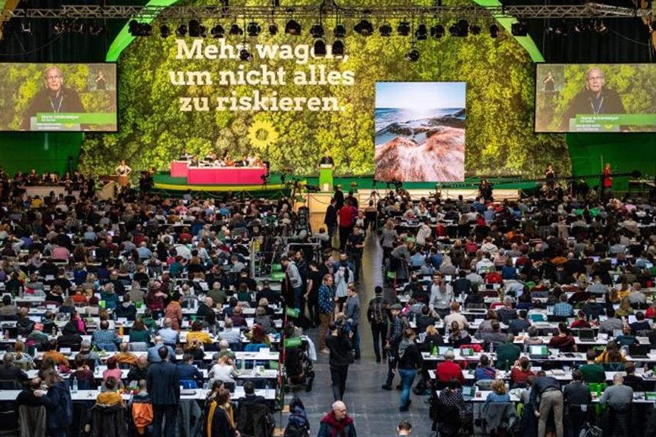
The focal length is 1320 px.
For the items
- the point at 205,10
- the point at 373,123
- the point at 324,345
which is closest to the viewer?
the point at 324,345

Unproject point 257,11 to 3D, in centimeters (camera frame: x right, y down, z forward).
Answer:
(-183, -541, 3458)

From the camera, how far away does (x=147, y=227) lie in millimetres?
26226

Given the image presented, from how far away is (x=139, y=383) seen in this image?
14.1 m

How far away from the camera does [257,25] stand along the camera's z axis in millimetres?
33765

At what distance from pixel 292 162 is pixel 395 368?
78.3 feet

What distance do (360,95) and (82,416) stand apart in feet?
89.1

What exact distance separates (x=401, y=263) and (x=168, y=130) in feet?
64.5

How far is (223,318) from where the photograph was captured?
17914 millimetres

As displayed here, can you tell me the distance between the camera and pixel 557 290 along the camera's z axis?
18993 mm

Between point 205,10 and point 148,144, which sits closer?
point 205,10

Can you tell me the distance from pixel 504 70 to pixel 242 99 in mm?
8115

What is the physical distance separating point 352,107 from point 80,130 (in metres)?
8.42

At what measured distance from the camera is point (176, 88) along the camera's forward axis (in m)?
40.6

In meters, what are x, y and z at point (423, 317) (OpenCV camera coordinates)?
(1.25, 1.31, 17.40)

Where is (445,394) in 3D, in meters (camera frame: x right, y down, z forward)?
(1.27, 1.90, 14.31)

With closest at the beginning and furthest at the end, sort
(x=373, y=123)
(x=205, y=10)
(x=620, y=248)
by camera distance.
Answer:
(x=620, y=248) < (x=205, y=10) < (x=373, y=123)

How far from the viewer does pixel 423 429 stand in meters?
15.2

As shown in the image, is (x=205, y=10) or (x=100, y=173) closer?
(x=205, y=10)

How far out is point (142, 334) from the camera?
52.8 feet

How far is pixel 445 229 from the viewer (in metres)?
26.7

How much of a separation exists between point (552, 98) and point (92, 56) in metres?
13.4
